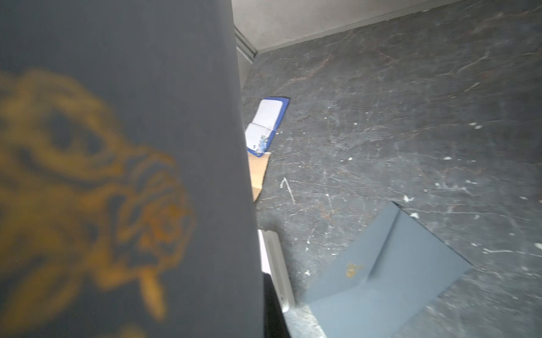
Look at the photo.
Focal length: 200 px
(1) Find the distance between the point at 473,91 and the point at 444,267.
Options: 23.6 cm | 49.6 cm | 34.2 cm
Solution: 23.6 cm
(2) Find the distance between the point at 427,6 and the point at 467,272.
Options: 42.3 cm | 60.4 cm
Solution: 42.3 cm
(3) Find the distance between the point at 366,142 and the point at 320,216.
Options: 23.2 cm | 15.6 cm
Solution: 15.6 cm
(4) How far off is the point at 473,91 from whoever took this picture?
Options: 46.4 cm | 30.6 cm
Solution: 30.6 cm
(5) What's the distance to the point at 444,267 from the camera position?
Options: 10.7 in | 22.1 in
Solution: 10.7 in
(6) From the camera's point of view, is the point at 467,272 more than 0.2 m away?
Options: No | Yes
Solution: Yes
